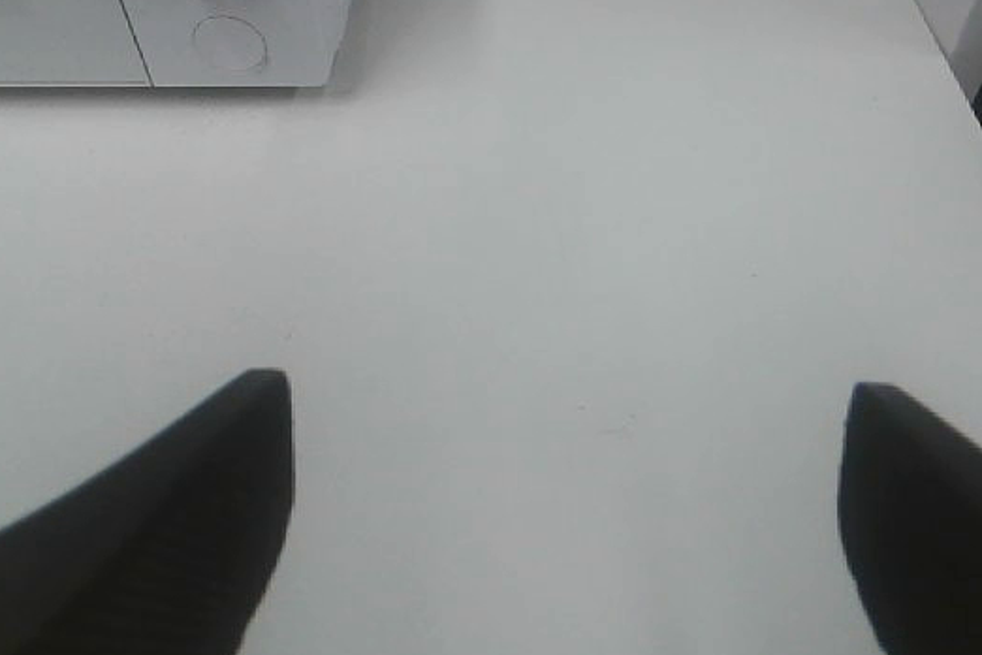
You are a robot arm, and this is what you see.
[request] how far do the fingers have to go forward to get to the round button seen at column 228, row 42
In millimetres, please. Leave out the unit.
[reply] 375
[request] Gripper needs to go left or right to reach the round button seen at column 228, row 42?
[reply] left
